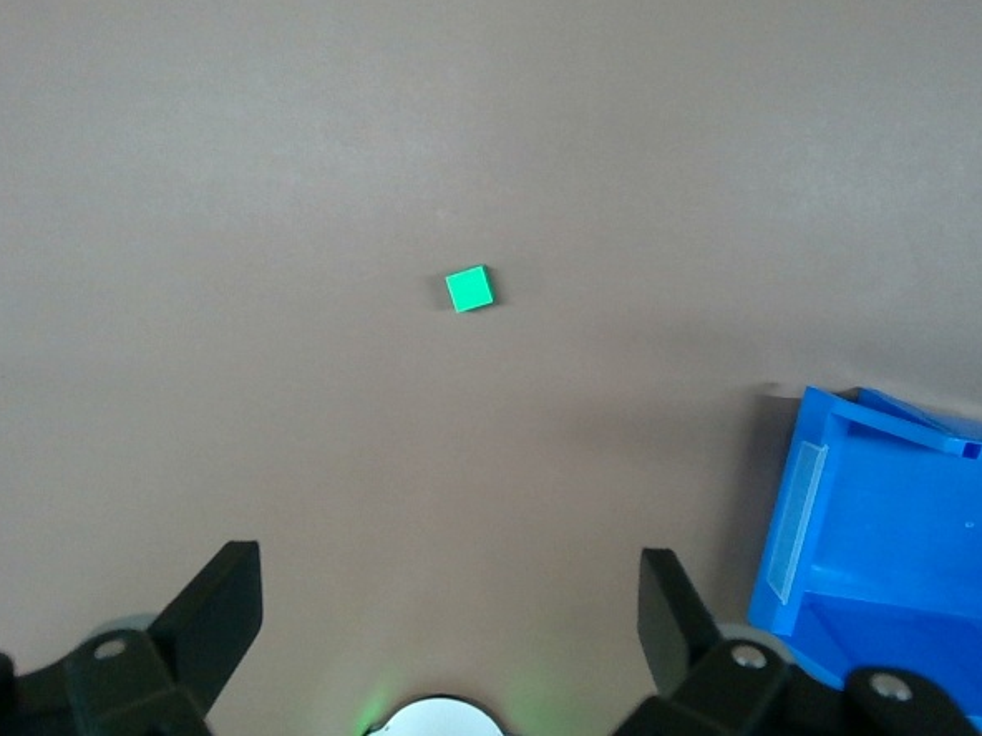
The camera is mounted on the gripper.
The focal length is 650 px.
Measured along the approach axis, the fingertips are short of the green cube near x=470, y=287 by 431 millimetres.
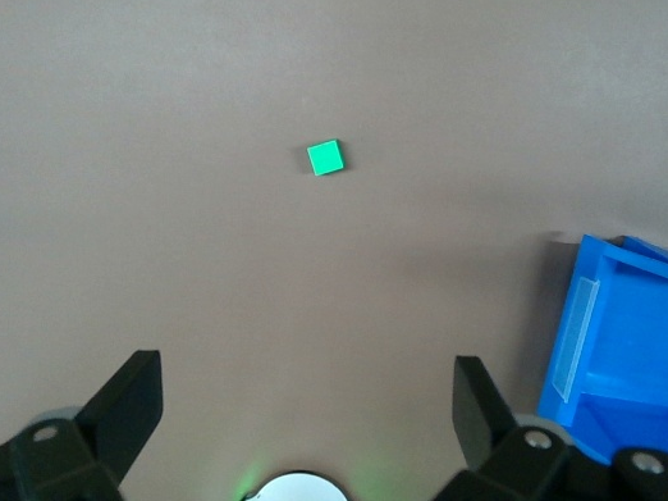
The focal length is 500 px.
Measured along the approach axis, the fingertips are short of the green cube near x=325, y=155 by 433 millimetres.
